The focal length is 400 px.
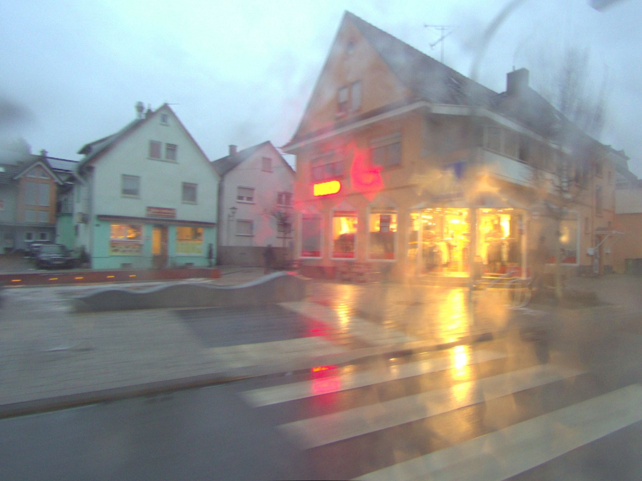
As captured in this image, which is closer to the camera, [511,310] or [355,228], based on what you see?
[511,310]

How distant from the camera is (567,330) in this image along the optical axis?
30.7 feet

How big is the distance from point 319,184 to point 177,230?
1682 centimetres

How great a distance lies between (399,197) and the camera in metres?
17.4

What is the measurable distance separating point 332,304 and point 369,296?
66.2 inches

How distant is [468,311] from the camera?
778 cm

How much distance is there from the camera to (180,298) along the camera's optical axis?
9.04m

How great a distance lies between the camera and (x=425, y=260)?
1584 centimetres

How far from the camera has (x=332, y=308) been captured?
8716 mm

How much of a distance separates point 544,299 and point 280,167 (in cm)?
2651

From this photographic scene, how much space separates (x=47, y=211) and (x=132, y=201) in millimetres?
19396

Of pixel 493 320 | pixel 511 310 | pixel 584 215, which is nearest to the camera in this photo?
pixel 493 320

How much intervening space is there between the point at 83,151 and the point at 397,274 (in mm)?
25403

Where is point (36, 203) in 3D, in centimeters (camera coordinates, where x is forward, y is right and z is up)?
(3816, -2752, 344)

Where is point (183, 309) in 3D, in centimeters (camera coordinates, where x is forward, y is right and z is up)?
(891, -312, -150)

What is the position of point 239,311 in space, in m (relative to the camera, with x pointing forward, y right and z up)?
(9.05, -1.87, -1.56)

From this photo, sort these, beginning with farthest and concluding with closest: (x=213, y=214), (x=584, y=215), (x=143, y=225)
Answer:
(x=213, y=214)
(x=143, y=225)
(x=584, y=215)

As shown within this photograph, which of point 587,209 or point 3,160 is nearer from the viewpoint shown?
point 587,209

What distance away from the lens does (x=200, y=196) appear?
95.0 ft

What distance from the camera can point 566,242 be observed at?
18.6 m

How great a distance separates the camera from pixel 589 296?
10.2 meters

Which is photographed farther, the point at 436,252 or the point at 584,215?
the point at 584,215

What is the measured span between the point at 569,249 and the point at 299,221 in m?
13.3
